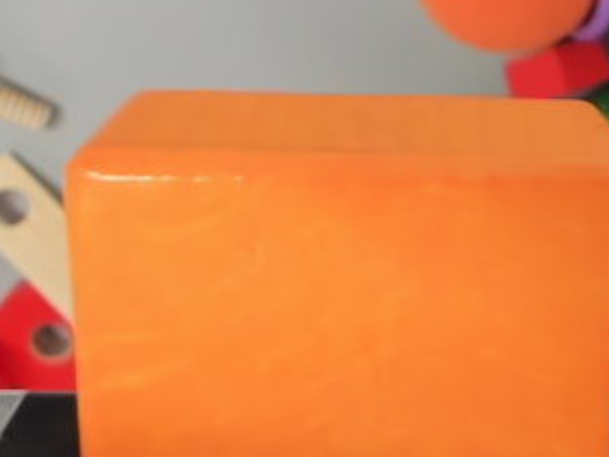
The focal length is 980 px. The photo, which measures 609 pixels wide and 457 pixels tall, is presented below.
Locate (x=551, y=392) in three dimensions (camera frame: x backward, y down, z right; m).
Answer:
(-0.081, 0.013, 0.019)

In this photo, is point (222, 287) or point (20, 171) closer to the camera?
point (222, 287)

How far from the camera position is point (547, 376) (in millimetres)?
80

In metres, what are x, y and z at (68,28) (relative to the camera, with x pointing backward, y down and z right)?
(-0.346, -0.069, -0.081)

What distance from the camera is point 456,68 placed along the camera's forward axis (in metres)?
0.341

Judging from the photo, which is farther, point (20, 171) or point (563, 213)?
point (20, 171)

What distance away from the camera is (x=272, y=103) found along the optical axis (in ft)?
0.300

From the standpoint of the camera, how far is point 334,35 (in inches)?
13.46

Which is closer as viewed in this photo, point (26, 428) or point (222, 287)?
point (222, 287)

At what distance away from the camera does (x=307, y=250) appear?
77 mm

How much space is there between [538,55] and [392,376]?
24.3 cm

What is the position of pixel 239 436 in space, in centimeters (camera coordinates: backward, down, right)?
(-8.4, 1.7, -0.6)

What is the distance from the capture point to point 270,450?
0.276 ft

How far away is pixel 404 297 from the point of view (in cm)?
7.8

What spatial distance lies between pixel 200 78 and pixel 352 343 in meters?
0.280

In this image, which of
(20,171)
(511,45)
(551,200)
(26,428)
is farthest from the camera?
(20,171)

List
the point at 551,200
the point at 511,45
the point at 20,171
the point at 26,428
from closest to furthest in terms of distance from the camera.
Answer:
the point at 551,200, the point at 26,428, the point at 511,45, the point at 20,171

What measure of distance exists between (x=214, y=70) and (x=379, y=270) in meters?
0.280

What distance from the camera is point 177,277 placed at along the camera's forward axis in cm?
7.9

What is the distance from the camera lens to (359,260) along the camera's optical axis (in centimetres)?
7.7

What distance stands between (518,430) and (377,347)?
0.014 meters

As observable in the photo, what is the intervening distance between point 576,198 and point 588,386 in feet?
0.053
